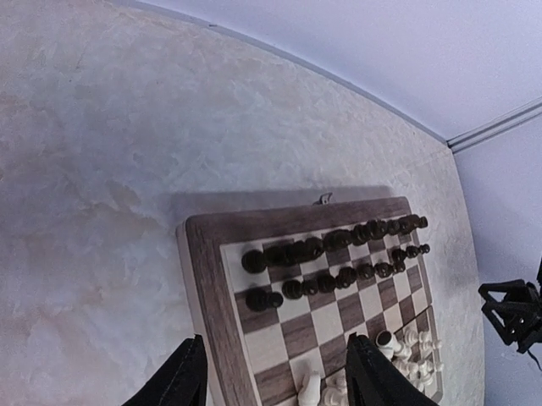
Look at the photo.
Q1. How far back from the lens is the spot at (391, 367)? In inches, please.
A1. I'd say 2.7 in.

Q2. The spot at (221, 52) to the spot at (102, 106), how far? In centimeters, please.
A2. Roughly 14.3 cm.

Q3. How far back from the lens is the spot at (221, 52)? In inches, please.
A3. It's roughly 11.2 in from the lens.

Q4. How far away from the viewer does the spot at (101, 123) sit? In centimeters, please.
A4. I'd estimate 19.5 cm.

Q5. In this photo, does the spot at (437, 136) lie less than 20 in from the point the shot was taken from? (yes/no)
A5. no

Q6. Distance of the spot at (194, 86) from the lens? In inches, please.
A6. Somewhere near 9.9 in.

